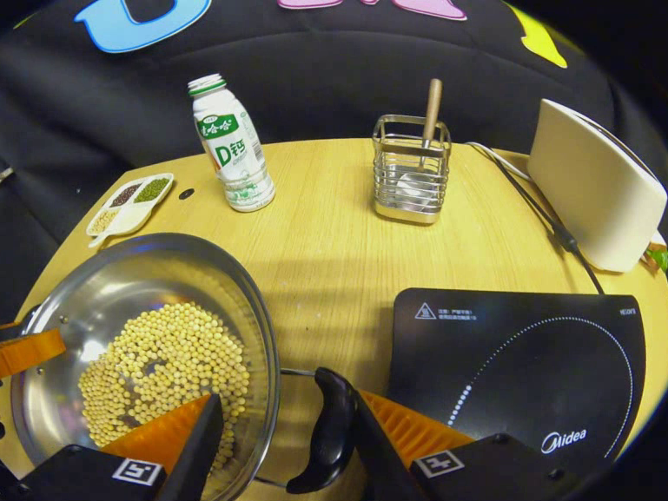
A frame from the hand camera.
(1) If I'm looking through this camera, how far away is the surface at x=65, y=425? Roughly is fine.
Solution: roughly 4 in
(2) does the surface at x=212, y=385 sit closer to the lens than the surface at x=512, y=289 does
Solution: yes
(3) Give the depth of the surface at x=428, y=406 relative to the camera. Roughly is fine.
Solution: roughly 5 in
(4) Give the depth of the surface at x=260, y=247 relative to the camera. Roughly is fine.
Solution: roughly 12 in
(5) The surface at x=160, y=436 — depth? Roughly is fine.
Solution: roughly 3 in
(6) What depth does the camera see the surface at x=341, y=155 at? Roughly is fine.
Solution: roughly 17 in
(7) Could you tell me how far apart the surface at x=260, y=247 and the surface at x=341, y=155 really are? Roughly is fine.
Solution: roughly 9 in
